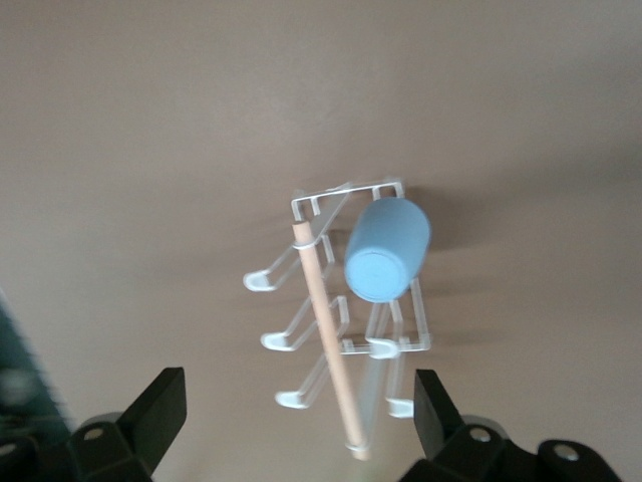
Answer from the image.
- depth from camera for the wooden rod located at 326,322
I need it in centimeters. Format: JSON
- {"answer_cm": 33.6}
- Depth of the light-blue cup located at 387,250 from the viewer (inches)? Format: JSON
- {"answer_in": 12.3}
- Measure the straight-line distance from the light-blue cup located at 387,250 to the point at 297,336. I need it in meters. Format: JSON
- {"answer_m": 0.301}
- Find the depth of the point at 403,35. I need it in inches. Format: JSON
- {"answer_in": 15.5}
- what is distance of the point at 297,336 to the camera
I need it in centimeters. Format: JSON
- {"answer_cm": 57.0}
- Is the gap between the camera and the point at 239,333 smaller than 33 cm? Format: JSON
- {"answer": false}
